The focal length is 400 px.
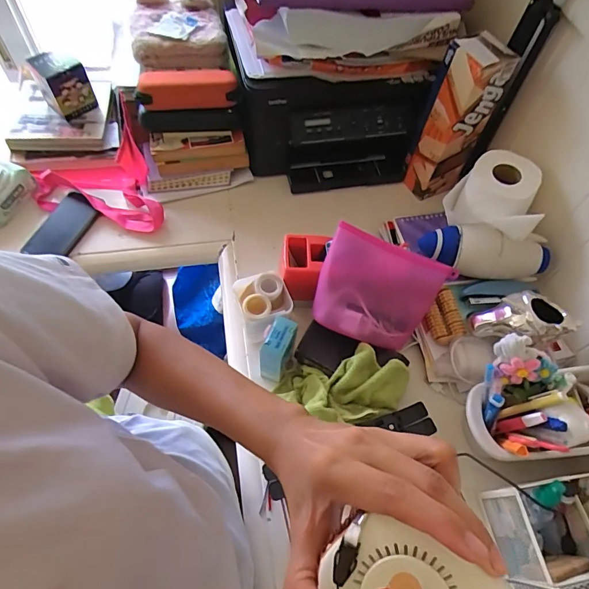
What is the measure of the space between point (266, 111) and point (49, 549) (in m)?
0.68

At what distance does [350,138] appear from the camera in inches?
29.75

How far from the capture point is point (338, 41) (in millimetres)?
673

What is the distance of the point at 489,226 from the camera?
63.6 cm

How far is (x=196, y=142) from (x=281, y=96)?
7.03 inches

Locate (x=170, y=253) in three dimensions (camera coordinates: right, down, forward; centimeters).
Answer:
(-22.7, -7.4, 73.7)

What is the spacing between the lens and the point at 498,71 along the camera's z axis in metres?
0.61

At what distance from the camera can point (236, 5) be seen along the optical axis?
0.76 meters

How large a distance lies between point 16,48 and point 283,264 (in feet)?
2.96

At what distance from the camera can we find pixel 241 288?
0.61 m

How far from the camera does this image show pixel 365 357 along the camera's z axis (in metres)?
0.56

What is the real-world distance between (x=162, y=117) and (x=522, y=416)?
0.72 metres

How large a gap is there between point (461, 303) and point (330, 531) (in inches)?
20.30

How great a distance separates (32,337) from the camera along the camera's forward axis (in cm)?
25.1

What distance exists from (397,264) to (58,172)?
681 mm

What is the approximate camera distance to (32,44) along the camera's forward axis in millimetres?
949

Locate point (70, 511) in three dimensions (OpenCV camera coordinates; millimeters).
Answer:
(-121, 117, 214)

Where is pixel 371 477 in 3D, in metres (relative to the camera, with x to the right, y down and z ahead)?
(0.040, 0.096, 0.210)

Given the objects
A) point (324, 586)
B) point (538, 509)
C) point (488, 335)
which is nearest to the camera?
point (324, 586)

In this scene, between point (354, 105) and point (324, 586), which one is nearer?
point (324, 586)

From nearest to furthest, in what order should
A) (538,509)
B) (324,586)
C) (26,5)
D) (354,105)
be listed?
(324,586) < (538,509) < (354,105) < (26,5)

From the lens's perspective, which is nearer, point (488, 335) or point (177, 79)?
point (488, 335)

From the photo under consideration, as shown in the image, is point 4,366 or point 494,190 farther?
point 494,190
